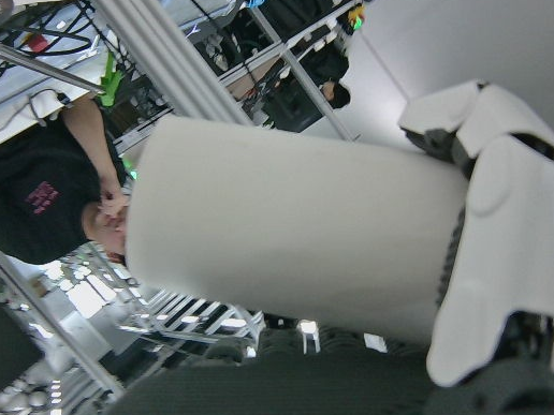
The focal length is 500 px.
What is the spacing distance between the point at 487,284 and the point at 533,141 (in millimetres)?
36

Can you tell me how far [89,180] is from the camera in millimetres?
1577

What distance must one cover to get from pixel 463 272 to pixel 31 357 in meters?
0.652

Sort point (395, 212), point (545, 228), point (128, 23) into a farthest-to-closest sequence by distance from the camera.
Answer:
1. point (128, 23)
2. point (395, 212)
3. point (545, 228)

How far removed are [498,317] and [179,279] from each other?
0.269 ft

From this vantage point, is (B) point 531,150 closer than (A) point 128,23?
Yes

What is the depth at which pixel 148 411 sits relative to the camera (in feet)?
0.328

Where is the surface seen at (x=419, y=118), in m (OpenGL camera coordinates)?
(0.037, 0.023, -0.127)

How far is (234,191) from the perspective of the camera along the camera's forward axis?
0.409 feet

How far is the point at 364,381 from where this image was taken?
0.356 feet

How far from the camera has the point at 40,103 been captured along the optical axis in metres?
1.120

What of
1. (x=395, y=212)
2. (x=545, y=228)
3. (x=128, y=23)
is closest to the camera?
(x=545, y=228)

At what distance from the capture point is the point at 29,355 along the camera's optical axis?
0.622 m

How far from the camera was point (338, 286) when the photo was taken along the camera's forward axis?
0.404ft

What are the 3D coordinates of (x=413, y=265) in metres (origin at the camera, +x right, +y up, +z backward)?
(0.033, -0.014, -0.119)

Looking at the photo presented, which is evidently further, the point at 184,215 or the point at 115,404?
the point at 184,215

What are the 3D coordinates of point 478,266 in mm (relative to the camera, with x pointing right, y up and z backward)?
(38, -11, -93)

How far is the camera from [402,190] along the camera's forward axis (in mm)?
122

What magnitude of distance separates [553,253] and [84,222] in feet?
5.310

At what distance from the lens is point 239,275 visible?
0.127 metres

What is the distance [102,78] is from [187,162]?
1076mm

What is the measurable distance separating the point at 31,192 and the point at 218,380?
1550mm
